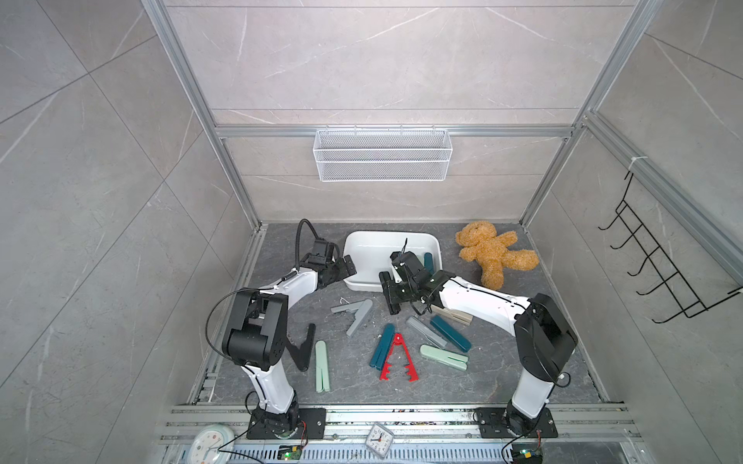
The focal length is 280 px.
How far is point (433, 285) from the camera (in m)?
0.645
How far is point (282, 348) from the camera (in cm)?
53.3
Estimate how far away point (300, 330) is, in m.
0.921
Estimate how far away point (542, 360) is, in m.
0.471
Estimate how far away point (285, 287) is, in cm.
57.2
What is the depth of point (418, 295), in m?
0.667
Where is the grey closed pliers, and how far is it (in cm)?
(432, 335), 87.4 cm
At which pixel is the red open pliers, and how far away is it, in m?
(398, 339), 0.876 m
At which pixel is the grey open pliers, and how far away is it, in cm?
(361, 309), 94.8 cm
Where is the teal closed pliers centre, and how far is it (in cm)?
(379, 359), 84.2 cm
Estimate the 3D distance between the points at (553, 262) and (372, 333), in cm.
76.8
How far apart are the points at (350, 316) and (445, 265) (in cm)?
41.6
